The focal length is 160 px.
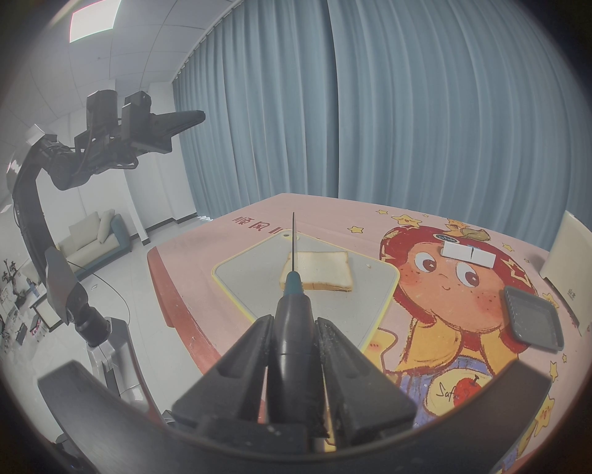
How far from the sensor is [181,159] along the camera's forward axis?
2.484 meters

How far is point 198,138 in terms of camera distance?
1.899 metres

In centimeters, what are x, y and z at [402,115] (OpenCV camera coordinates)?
(59.6, -68.4, 66.3)

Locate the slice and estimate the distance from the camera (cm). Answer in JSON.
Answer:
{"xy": [320, 272], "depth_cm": 22.1}

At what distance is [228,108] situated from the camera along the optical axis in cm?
134.6

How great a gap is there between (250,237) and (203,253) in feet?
0.367

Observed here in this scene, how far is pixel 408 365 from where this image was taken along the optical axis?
0.107 meters

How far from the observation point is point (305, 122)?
3.203ft

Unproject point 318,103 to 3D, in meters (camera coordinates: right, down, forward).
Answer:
(0.143, -0.882, 0.866)

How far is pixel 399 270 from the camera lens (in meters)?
0.227

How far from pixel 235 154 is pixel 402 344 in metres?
1.953

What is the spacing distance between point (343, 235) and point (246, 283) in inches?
8.55

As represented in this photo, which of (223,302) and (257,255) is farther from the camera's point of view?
(257,255)

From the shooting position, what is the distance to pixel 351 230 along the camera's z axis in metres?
0.355

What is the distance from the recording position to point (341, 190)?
3.379ft

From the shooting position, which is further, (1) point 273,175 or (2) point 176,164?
(2) point 176,164

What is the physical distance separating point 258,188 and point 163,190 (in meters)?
2.493

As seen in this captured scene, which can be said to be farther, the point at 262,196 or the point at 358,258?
the point at 262,196
